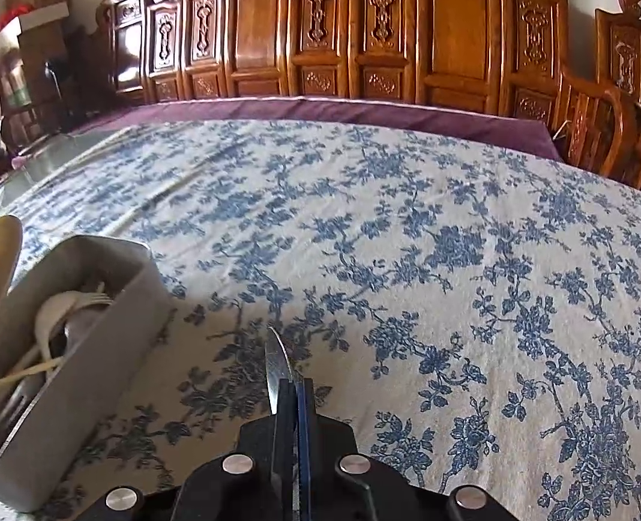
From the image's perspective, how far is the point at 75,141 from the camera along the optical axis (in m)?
0.752

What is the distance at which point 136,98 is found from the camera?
1.469 meters

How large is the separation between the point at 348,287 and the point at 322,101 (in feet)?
3.229

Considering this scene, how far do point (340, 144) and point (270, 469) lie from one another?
1.591 feet

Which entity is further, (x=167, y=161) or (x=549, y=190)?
(x=167, y=161)

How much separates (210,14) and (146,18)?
38.5cm

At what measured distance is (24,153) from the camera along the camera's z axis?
1183 mm

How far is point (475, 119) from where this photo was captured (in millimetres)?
937

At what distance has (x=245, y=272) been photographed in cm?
30.0

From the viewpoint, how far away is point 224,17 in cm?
117.1

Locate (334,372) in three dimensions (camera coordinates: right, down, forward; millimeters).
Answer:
(9, 69, 221)

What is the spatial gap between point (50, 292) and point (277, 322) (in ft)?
0.667

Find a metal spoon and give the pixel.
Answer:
(276,370)

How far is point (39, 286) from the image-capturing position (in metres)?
0.246

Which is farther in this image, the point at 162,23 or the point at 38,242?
the point at 162,23

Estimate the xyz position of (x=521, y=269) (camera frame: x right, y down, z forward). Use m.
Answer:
(0.175, 0.003, 0.287)

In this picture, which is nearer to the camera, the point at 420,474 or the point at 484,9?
the point at 420,474

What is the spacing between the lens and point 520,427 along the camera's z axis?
179mm
